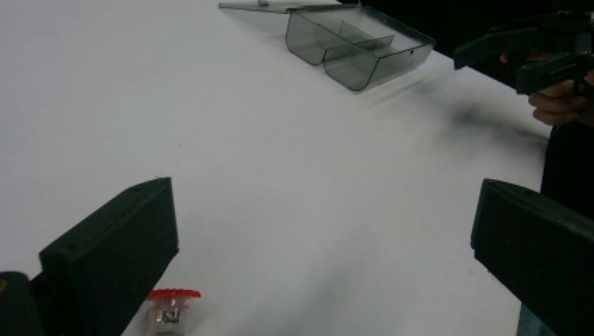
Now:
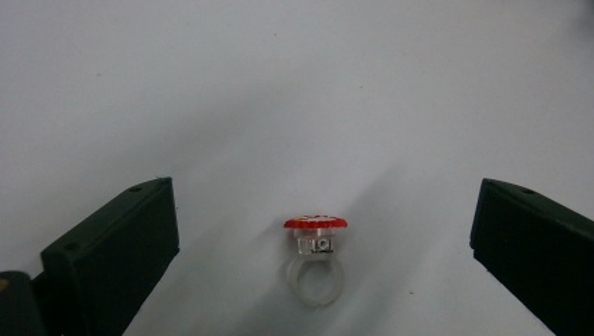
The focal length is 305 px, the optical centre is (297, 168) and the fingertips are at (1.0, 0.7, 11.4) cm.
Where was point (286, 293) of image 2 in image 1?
out of view
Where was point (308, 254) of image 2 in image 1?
[158, 325]
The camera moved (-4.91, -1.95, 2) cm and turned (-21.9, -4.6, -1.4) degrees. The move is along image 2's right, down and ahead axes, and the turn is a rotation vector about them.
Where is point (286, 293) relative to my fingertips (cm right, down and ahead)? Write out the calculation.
In image 1: out of view, so can't triangulate
Depth ≈ 12.2 cm
Right of the camera = (x - centre x) * depth / focal length = (286 - 297) * 12.2 / 305 = -0.4 cm
Down from the camera = (y - centre y) * depth / focal length = (293 - 168) * 12.2 / 305 = 5.0 cm
From the fingertips = (right, down, depth) - fingertips = (-0.4, 5.0, 12.2) - (1.0, 0.7, 11.4) = (-1.4, 4.3, 0.8) cm
Between the fingers? no
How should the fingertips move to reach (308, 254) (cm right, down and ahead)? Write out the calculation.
In image 1: (158, 325)
Lens distortion: small
With the camera's turn undone = (158, 325) rotated by (21.9, 4.6, 1.4) degrees = (197, 191)
Disparity in x = 197 - 308 = -111 px
Pixels from centre = 197 - 297 = -100 px
Depth = (focal length * move right - pixels from centre * move ahead) / disparity = (305 * (-4.91) - (-100) * 2) / (-111) = (-1497.55 - (-200)) / (-111) = -1297.55 / (-111) = 11.7 cm
Right of the camera = (x - centre x) * depth / focal length = (308 - 297) * 11.7 / 305 = 0.4 cm
Down from the camera = (y - centre y) * depth / focal length = (254 - 168) * 11.7 / 305 = 3.3 cm
From the fingertips = (right, down, depth) - fingertips = (0.4, 3.3, 11.7) - (1.0, 0.7, 11.4) = (-0.6, 2.6, 0.3) cm
Between the fingers? no
